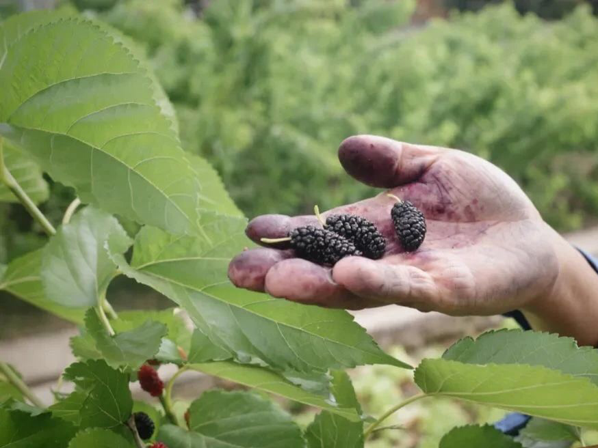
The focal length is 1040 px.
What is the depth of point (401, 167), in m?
0.525
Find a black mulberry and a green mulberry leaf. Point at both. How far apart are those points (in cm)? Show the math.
Black mulberry: pixel (321, 246), depth ≈ 47.3 cm
Green mulberry leaf: pixel (246, 308), depth ≈ 42.9 cm
Gap in the image plane ≈ 3.9 cm
Depth gap = 47.3 - 42.9 = 4.4 cm
Distance = √(gap in the image plane² + depth gap²) = √(3.9² + 4.4²) = 5.9 cm
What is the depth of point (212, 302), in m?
0.431
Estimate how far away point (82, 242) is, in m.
0.448
